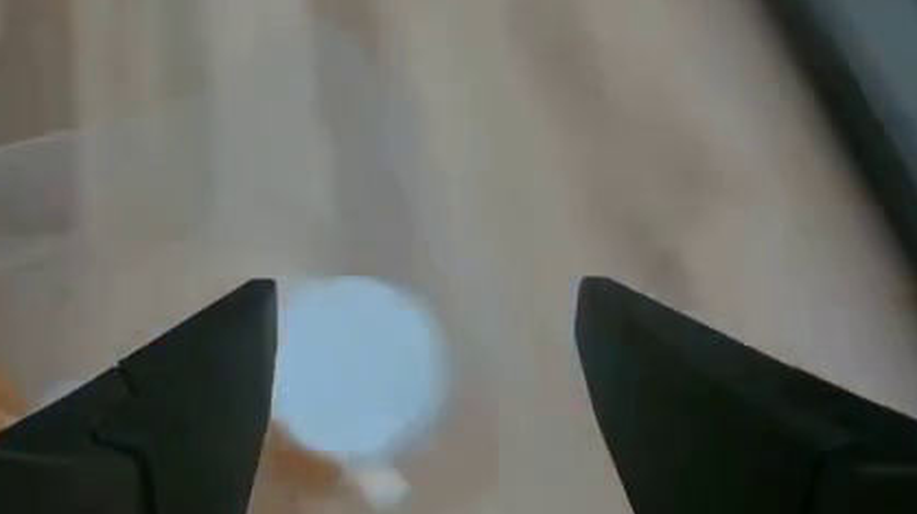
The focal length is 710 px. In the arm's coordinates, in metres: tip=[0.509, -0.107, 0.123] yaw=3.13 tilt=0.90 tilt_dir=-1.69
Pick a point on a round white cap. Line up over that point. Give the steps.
Round white cap: at (362, 353)
Spot straight below the gripper: (369, 404)
Error right in the image ≈ -0.001 m
Error up in the image ≈ 0.012 m
Image right, in the arm's axes = (cos(yaw), sin(yaw)) = (cos(3.13), sin(3.13)) = (-1.000, 0.012)
Image up, in the arm's axes = (-sin(yaw), cos(yaw)) = (-0.012, -1.000)
Move = error right * image right + error up * image up = -0.001 * (-1.000, 0.012) + 0.012 * (-0.012, -1.000) = (0.001, -0.012) m
New position = tip + move = (0.509, -0.107) + (0.001, -0.012) = (0.510, -0.119) m
Distance to move = sqrt(0.001^2 + (-0.012)^2) = 0.012 m
Already lined up (within 0.02 m)? 0.012 < 0.02, so yes
